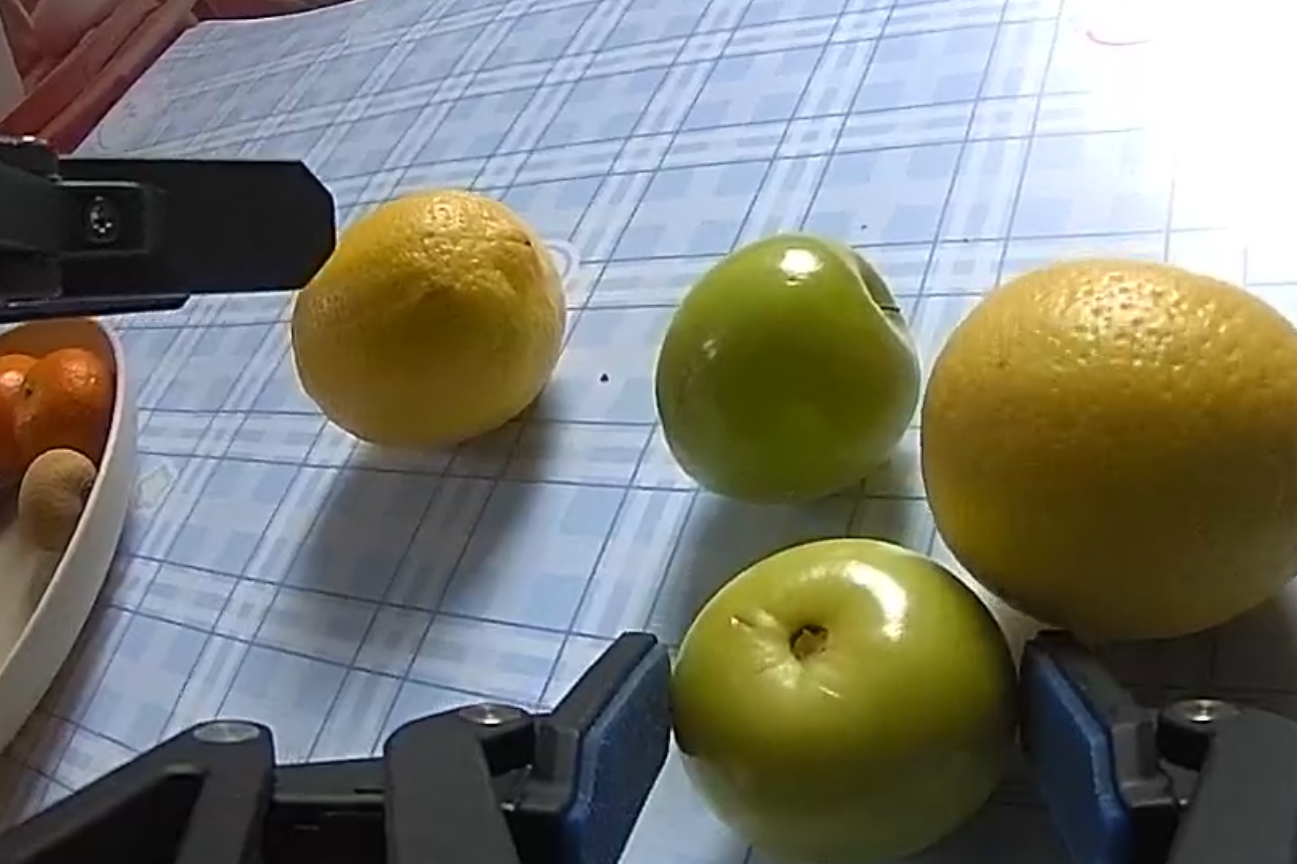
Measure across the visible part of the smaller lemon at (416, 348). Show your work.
Real size ≈ 5.5 cm
Edge pixels: (356, 437), (511, 210)
Apparent size = √((511 - 356)² + (437 - 210)²) = 275 px
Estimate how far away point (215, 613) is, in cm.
23.9
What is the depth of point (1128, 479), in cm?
14.0
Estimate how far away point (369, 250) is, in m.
0.220
